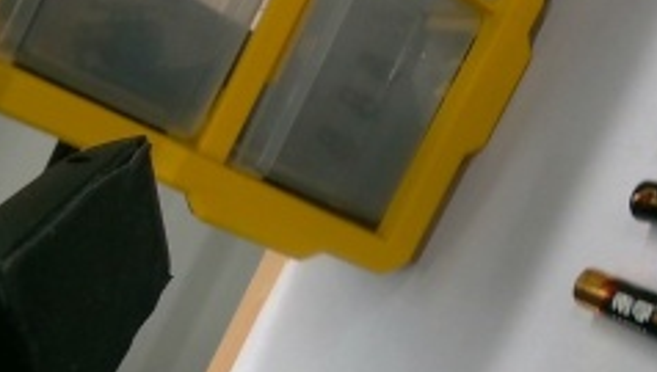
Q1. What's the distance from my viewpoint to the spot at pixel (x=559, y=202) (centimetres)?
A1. Approx. 23.1 cm

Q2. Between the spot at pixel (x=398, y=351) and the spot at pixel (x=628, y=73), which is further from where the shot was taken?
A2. The spot at pixel (x=398, y=351)

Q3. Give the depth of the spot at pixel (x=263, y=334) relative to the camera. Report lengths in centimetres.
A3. Approx. 41.9 cm

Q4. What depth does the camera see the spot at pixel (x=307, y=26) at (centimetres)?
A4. Approx. 25.1 cm

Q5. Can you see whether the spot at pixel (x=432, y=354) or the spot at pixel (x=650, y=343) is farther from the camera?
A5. The spot at pixel (x=432, y=354)

